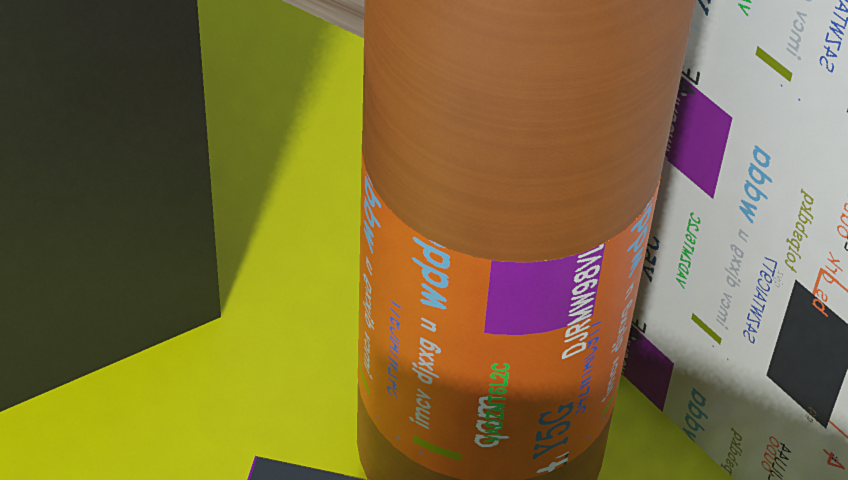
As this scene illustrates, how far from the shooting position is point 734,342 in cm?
62.8

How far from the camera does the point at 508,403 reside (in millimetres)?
587

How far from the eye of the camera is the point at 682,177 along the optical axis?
1.984 feet

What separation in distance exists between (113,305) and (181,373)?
0.131ft

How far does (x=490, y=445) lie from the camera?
0.605m

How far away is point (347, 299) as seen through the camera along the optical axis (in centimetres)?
71.7

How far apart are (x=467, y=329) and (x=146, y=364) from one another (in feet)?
0.582

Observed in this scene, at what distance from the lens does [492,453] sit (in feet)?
1.997

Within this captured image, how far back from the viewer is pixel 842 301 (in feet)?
1.870

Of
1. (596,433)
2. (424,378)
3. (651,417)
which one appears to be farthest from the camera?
(651,417)

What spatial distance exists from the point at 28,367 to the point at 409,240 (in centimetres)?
18.9

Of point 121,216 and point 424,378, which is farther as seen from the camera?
point 121,216

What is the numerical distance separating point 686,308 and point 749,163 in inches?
3.27

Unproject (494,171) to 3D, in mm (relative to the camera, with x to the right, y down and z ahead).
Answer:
(19, -18, 504)

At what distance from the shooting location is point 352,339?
0.705 m

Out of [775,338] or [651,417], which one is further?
[651,417]

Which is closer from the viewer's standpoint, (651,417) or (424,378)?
(424,378)

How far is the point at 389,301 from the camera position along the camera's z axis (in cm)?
57.5

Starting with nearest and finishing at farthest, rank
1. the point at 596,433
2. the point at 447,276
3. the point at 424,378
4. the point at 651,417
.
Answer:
1. the point at 447,276
2. the point at 424,378
3. the point at 596,433
4. the point at 651,417

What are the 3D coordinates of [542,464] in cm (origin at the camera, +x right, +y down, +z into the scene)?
(3.8, 7.2, 61.9)

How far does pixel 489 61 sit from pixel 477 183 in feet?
0.152

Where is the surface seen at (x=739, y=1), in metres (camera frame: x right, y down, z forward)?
(0.089, -0.067, 0.539)

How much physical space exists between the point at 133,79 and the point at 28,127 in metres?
0.035
